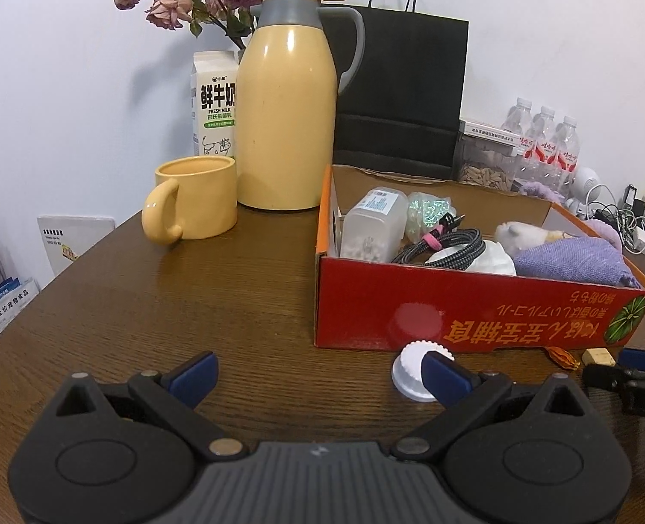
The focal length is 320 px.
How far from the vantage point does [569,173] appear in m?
0.51

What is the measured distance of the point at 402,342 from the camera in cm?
20.3

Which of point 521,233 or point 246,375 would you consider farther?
point 521,233

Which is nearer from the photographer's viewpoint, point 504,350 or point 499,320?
point 499,320

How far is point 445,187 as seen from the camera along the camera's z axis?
372 mm

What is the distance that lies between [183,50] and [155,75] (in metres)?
0.09

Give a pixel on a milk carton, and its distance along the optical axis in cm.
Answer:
(213, 105), 43.9 cm

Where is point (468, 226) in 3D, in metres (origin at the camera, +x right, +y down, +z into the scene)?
(0.195, -0.049, 0.396)

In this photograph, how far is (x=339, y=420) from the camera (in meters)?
0.16

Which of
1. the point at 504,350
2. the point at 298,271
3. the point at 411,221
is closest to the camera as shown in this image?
the point at 504,350

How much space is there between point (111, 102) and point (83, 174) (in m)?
0.24

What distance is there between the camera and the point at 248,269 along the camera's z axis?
291 mm

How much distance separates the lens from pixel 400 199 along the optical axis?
0.30 meters

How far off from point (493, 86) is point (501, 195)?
32.0cm

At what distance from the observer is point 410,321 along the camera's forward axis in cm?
19.1

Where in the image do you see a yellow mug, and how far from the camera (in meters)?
(198, 199), 0.316 meters

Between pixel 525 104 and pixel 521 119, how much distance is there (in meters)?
0.04

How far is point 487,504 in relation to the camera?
36 millimetres

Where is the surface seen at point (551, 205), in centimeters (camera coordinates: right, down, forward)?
(32.8, -8.5, 36.8)
